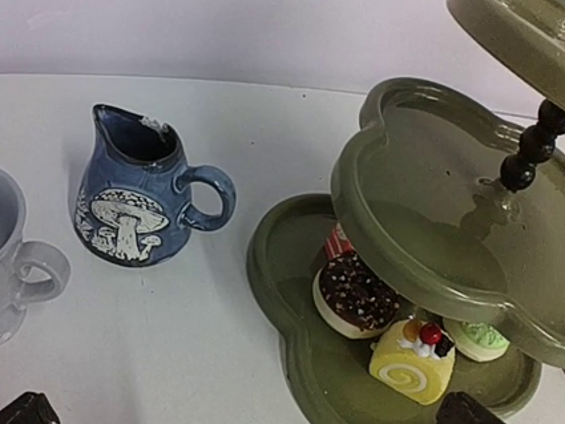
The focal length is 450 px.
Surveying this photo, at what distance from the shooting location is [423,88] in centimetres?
32.8

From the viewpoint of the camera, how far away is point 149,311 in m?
0.299

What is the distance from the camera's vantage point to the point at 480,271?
0.745 ft

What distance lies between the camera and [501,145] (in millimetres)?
328

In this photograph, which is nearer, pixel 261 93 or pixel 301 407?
pixel 301 407

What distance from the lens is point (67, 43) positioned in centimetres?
44.8

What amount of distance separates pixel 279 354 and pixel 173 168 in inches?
5.82

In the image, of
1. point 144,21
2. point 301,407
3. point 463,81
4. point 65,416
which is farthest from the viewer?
point 463,81

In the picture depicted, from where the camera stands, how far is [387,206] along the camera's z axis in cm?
24.2

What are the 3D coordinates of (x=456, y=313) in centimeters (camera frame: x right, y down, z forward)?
(8.5, 4.9, 20.7)

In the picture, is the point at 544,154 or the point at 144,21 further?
the point at 144,21

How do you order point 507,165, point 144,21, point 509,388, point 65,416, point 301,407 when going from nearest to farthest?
point 65,416 → point 507,165 → point 301,407 → point 509,388 → point 144,21

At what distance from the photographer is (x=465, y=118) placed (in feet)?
1.104

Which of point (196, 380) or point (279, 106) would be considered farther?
point (279, 106)

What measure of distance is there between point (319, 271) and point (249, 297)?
0.056 meters

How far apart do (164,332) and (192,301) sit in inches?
1.33

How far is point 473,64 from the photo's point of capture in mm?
669

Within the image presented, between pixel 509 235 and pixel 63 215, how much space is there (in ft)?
1.056

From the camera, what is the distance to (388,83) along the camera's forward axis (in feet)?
1.042

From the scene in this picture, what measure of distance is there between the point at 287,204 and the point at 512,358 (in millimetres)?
248

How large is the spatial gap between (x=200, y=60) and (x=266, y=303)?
334mm

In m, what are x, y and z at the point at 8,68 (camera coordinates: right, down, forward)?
(-0.317, -0.166, 0.440)

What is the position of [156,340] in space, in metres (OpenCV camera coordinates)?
(-0.083, 0.087, 0.286)
